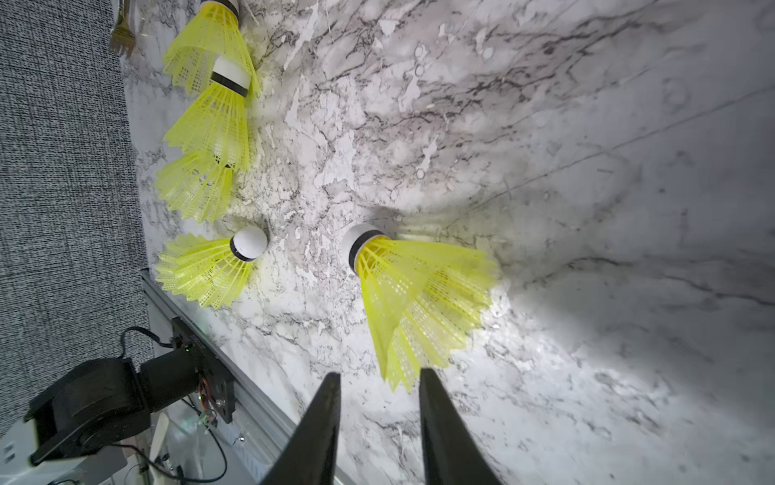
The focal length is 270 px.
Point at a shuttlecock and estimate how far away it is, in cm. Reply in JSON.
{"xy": [206, 268], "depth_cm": 25.0}
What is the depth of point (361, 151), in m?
0.166
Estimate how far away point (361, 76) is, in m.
0.159
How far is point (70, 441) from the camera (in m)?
0.280
